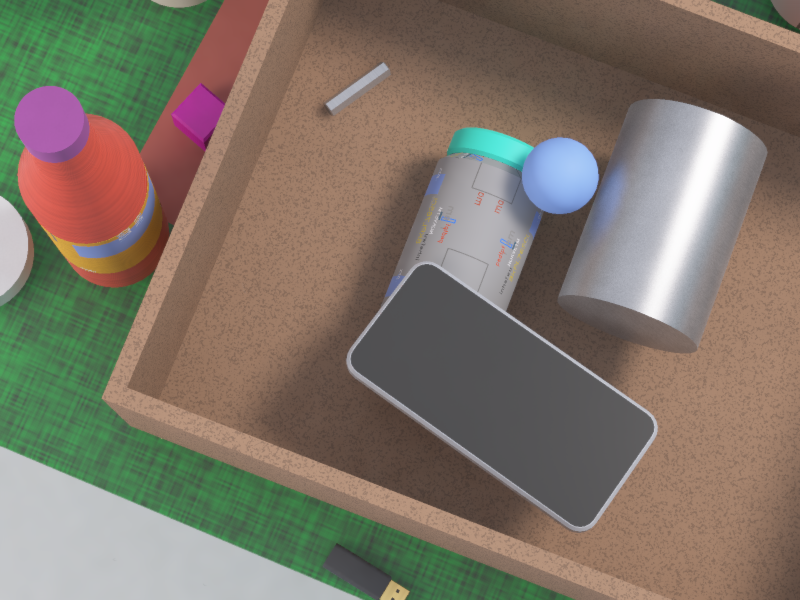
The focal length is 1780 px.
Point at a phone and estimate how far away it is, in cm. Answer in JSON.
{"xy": [502, 396], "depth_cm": 90.6}
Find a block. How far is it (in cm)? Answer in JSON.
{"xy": [199, 115], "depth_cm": 98.5}
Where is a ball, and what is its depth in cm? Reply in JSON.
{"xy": [560, 175], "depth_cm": 91.4}
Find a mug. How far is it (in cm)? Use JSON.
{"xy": [663, 225], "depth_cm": 90.0}
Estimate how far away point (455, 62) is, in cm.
101.8
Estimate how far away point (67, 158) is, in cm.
78.1
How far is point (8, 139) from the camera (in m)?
1.004
